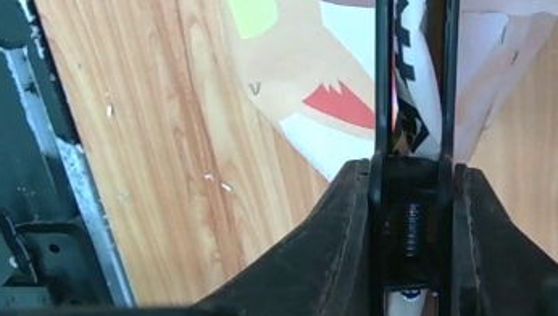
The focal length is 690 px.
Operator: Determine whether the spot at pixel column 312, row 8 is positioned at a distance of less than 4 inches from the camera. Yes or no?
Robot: No.
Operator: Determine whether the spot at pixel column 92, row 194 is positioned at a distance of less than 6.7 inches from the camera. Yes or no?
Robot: No.
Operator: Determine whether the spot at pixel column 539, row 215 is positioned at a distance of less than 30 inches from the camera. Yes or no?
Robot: Yes.
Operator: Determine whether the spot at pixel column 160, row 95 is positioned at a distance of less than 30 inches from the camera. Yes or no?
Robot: Yes.
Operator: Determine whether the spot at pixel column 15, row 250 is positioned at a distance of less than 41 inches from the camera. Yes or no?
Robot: Yes.
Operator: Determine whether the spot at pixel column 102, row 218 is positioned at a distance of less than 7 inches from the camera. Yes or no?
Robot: No.
